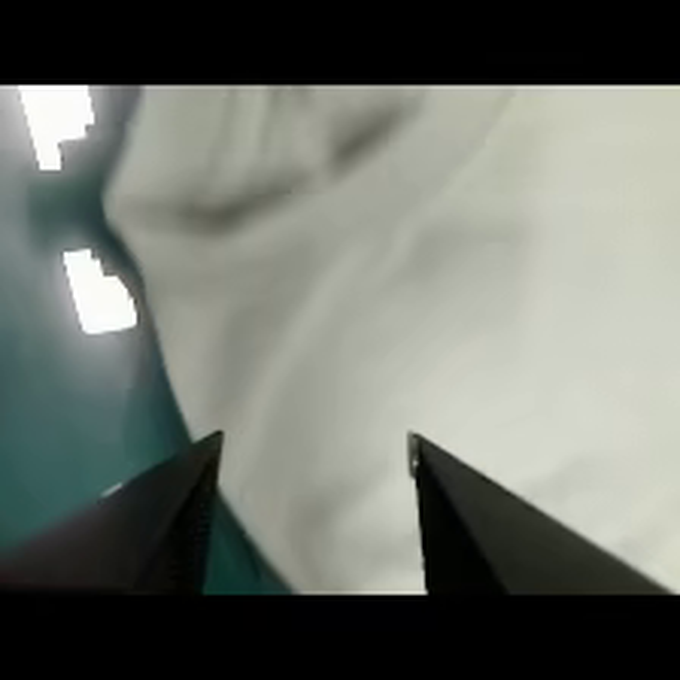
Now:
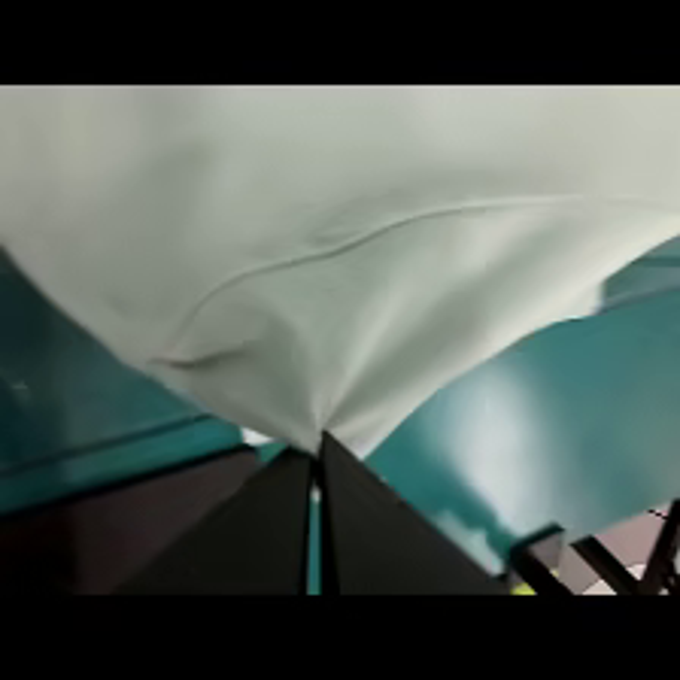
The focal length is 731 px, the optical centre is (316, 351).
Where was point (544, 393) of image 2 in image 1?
out of view
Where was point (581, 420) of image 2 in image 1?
out of view
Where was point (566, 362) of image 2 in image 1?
out of view
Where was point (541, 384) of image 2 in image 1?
out of view
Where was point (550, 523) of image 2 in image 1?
out of view
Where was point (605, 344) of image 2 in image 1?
out of view
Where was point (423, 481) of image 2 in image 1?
out of view
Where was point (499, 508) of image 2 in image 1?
out of view
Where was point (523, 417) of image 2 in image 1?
out of view
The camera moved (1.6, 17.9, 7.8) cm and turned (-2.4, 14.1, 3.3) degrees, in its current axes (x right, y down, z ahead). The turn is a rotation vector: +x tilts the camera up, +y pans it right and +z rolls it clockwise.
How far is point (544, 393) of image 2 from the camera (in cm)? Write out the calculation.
Same point in image 1: out of view, so can't triangulate
Depth by eye ≈ 38.8 cm
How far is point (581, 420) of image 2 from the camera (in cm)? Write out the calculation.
Same point in image 1: out of view, so can't triangulate
Depth by eye ≈ 41.2 cm
